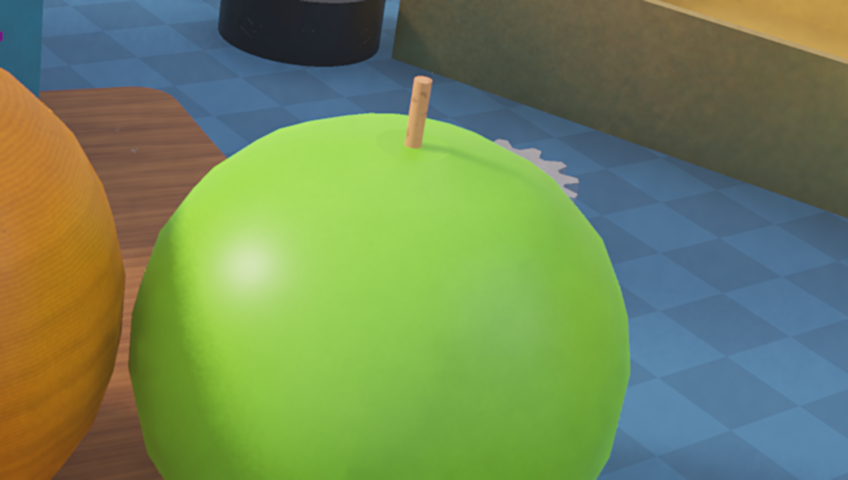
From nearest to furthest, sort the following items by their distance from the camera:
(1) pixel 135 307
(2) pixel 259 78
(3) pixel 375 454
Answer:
(3) pixel 375 454, (1) pixel 135 307, (2) pixel 259 78

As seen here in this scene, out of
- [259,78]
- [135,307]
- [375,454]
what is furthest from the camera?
[259,78]

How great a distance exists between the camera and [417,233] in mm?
217

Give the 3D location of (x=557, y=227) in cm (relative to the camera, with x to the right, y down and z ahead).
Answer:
(1.9, -0.2, 22.9)

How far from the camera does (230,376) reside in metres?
0.215

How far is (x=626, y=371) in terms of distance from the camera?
0.240 m

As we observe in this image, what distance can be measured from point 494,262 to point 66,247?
5.8 centimetres

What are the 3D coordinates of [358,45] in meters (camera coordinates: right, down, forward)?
(-0.019, -0.055, 0.454)

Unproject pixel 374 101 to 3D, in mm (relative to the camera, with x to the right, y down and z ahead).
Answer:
(-13, -37, 434)

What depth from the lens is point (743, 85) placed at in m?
0.413

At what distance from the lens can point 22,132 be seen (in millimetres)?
219

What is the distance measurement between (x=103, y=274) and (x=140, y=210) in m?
0.130

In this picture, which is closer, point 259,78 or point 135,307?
point 135,307

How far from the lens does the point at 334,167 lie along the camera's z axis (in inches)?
8.88

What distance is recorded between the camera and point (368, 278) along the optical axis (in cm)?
21.3

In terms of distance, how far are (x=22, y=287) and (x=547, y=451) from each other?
7.4cm

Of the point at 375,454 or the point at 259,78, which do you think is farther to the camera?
the point at 259,78

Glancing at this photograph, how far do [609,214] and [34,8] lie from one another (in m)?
0.148

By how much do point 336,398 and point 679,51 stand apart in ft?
0.766

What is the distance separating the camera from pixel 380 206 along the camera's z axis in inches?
8.61

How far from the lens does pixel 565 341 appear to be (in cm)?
22.1

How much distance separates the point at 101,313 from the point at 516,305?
5.9 cm

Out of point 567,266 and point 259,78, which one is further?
point 259,78
